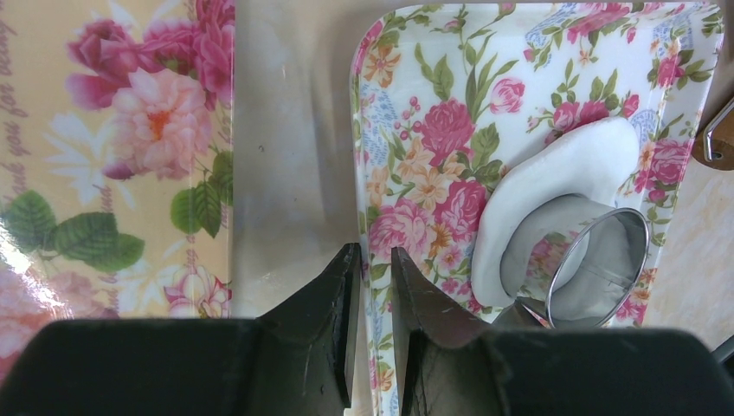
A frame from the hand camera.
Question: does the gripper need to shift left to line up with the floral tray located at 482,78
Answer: Nope.

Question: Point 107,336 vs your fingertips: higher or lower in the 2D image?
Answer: Lower.

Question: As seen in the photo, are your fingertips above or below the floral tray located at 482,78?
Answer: Below.

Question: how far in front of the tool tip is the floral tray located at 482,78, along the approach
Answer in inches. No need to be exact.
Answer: 2

